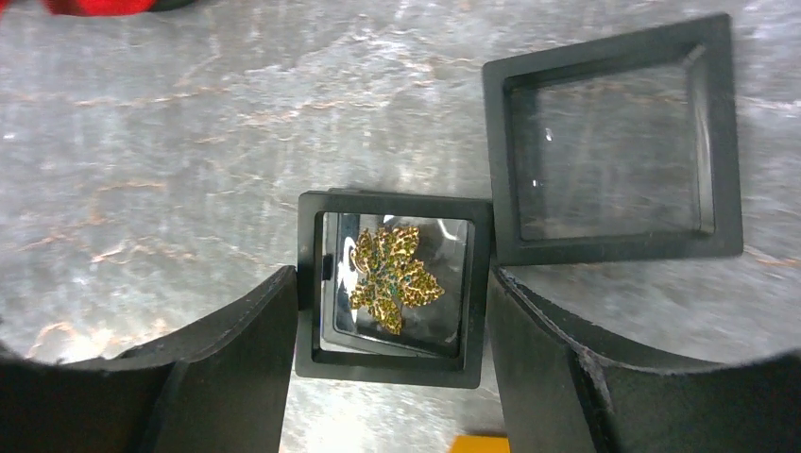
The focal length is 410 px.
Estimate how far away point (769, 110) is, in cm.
12.4
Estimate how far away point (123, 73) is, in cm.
23.8
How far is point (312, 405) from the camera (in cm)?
20.2
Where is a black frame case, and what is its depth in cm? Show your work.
Position in the image: (690, 42)
Opposite edges: (606, 39), (618, 259)
Size in pixels = sqrt((618 - 606)^2 + (259 - 39)^2) = 220 px
Physical size ≈ 7.3 cm
Depth = focal length * physical size / size in pixels = 410 * 7.3 / 220 = 13.6 cm
